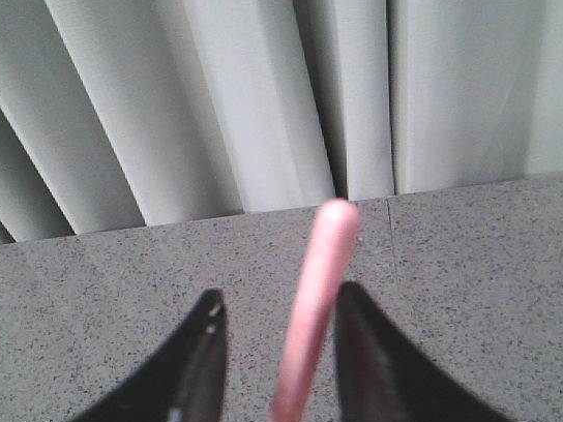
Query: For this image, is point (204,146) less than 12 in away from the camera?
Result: No
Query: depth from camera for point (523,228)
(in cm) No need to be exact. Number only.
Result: 38
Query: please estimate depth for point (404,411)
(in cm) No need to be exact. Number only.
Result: 7
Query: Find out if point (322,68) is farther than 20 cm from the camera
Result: Yes
